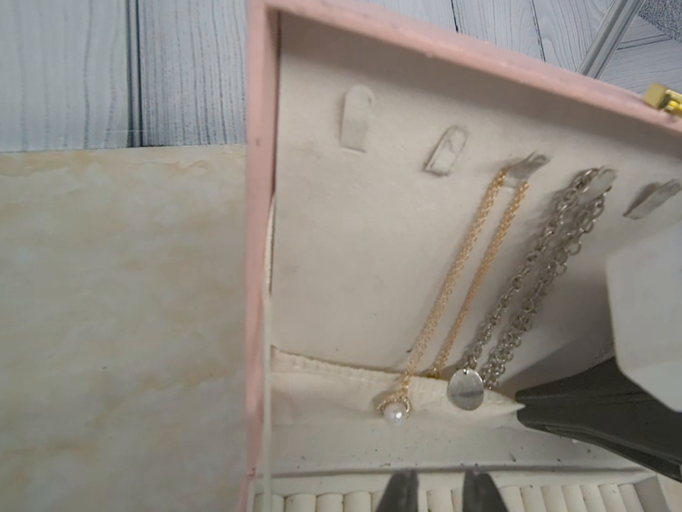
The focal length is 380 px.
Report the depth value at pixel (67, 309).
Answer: 0.295 m from the camera.
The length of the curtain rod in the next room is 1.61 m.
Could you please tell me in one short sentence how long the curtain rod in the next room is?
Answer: The curtain rod is 1.61 m long.
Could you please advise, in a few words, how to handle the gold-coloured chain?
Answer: Gently, without tugging or tangling it.
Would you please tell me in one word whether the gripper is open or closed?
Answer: Open
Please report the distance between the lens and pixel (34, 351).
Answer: It's about 0.275 m away.
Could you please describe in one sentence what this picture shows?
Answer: An open pink jewellery box with a cream lining holds a gold-coloured necklace and a silver-coloured necklace on hooks, with dark gripper parts in view.
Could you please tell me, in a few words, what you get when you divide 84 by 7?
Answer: It is twelve.
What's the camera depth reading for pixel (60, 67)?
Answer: I'd say 0.361 m.
